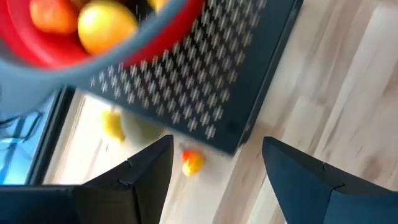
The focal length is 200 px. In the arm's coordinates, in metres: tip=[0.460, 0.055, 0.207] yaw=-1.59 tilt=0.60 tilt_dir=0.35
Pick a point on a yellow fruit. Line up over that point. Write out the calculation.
Yellow fruit: at (113, 124)
Where the gripper would land: (229, 150)
Error right in the image ≈ -0.188 m
Error up in the image ≈ 0.042 m
Image right, in the arm's axes = (cos(yaw), sin(yaw)) = (cos(-1.59), sin(-1.59)) = (-0.019, -1.000)
Image up, in the arm's axes = (-sin(yaw), cos(yaw)) = (1.000, -0.019)
Move = error right × image right + error up × image up = -0.188 × (-0.019, -1.000) + 0.042 × (1.000, -0.019) = (0.046, 0.187) m
New position = tip + move = (0.460, 0.055) + (0.046, 0.187) = (0.506, 0.242) m
Distance to move = √(0.046² + 0.187²) = 0.193 m
Already lined up (within 0.02 m)? 0.193 ≥ 0.02, so no
